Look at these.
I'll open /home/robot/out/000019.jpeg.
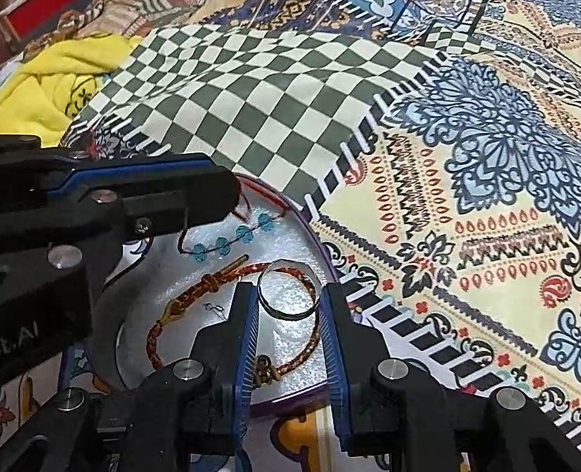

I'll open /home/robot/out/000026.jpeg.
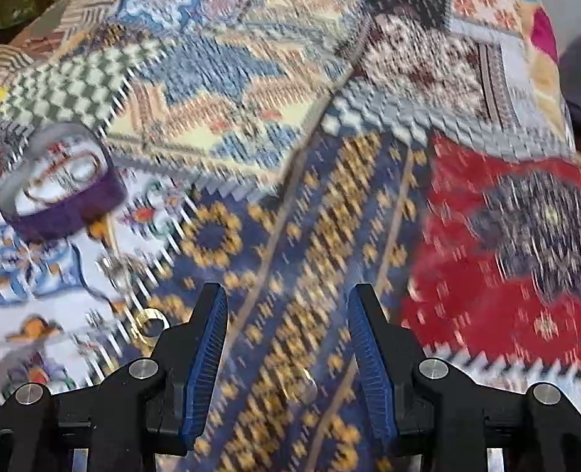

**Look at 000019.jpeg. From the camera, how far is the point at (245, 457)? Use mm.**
134 millimeters.

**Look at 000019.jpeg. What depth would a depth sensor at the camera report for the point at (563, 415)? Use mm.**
110 millimeters.

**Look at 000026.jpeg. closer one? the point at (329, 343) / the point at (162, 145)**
The point at (329, 343).

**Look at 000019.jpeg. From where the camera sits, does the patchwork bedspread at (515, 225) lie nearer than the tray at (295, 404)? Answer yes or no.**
No.

